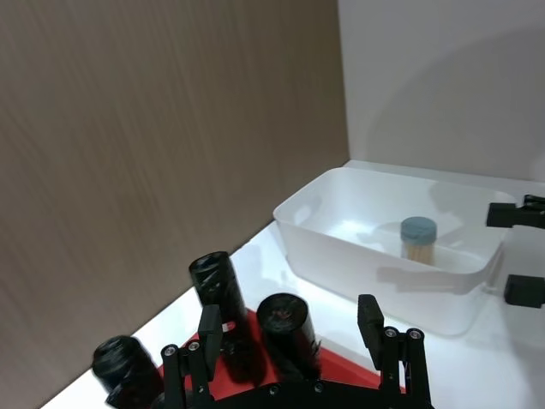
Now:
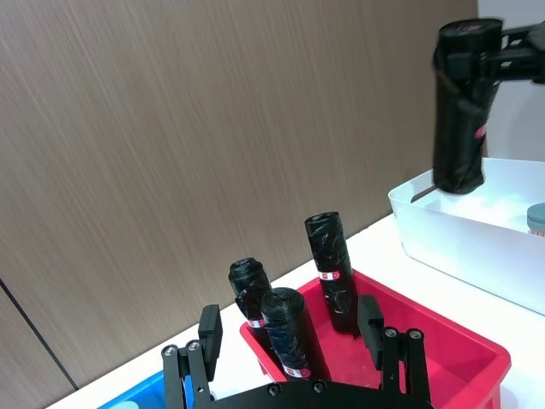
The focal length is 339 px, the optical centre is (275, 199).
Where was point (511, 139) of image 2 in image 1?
[369, 141]
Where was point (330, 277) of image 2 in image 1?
[225, 328]
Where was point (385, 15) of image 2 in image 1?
[257, 13]
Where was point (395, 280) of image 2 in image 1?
hidden
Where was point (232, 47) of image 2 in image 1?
[69, 36]
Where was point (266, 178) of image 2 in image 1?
[130, 204]
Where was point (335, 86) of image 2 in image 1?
[208, 90]
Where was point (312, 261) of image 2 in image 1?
[193, 288]
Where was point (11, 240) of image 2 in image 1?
out of view
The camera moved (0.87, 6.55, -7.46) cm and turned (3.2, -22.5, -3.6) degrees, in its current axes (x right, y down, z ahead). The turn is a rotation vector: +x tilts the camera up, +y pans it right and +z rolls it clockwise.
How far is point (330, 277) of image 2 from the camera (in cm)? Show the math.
Same point in image 1: (225, 328)
Lens distortion: small
Without the rotation = (225, 328) rotated by (-3.2, 22.5, 3.6) degrees = (351, 353)
Disparity in y = 353 - 277 = 76 px
Pixels from centre = 353 - 199 = 154 px
Depth = (focal length * move down - pixels from centre * move ahead) / disparity = (339 * 6.55 - 154 * (-7.46)) / 76 = (2220.45 - (-1148.84)) / 76 = 3369.29 / 76 = 44.3 cm
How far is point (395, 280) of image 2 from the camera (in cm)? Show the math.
Same point in image 1: hidden, so can't triangulate
Depth ≈ 54.3 cm
